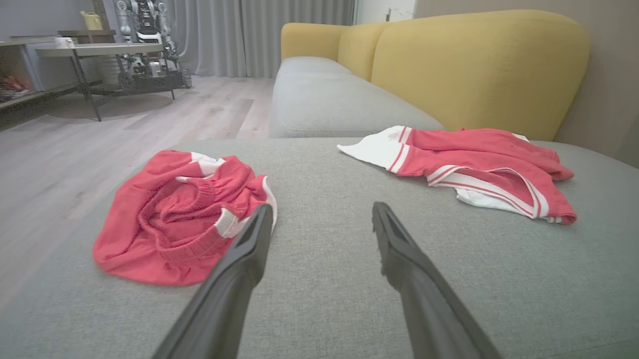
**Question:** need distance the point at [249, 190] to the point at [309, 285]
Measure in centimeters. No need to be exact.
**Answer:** 12 centimetres.

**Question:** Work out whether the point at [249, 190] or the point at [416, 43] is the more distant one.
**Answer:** The point at [416, 43].

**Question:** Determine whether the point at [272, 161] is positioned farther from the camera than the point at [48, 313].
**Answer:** Yes.

